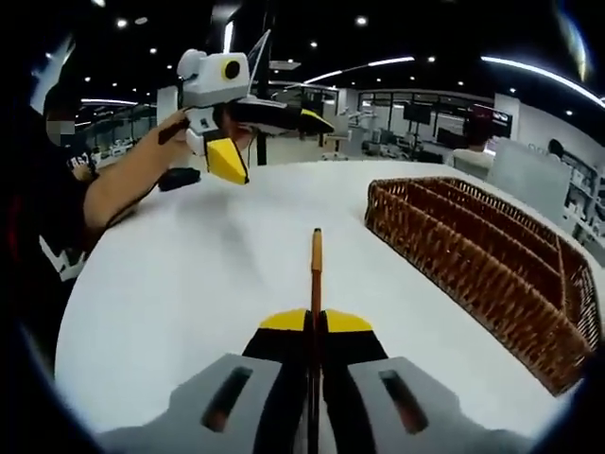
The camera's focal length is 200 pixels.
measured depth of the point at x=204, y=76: 14.4 centimetres
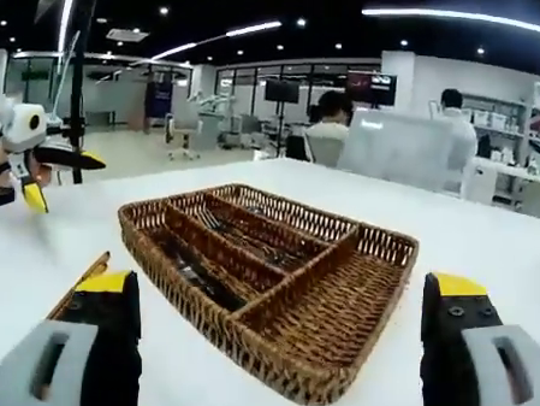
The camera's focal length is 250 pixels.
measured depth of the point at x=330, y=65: 486.2 centimetres
